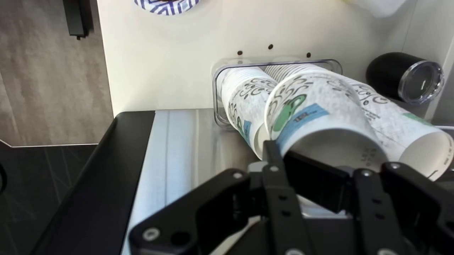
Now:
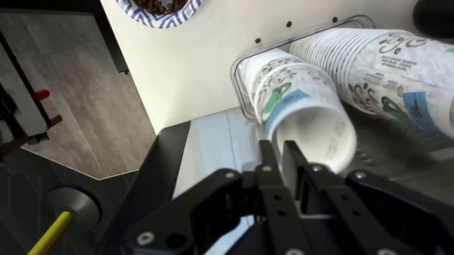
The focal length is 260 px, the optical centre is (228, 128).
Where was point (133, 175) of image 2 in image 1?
[57, 150]
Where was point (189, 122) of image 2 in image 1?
[153, 111]
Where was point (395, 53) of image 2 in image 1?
[364, 103]
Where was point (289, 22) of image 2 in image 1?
[271, 45]
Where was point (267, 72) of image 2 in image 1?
[255, 89]
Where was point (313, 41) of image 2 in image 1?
[290, 70]
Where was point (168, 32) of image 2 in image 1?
[157, 18]
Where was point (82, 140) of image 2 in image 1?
[2, 97]
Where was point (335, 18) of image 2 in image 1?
[308, 54]
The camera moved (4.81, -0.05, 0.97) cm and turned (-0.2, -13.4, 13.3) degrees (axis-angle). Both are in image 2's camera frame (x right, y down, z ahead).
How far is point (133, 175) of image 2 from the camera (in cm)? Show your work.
Match in image 1: (57, 150)
Lens distortion: small
Corrected for the turn = (57, 150) rotated by (0.2, 13.4, -13.3) degrees = (141, 175)
Shift in x = 141 - 133 = 8 px, too small to triangulate
Depth by eye ≈ 163.4 cm
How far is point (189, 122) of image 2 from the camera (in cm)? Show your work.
Match in image 1: (153, 111)
Lens distortion: small
Corrected for the turn = (153, 111) rotated by (0.2, 13.4, -13.3) degrees = (213, 121)
Shift in x = 213 - 189 = 24 px
Pixels from centre = 213 - 228 = -15 px
Depth = (focal length · move right - pixels from centre · move ahead) / shift = (260 · 4.81 - (-15) · 0.97) / 24 = (1250.6 - (-14.55)) / 24 = 1265.15 / 24 = 52.7 cm
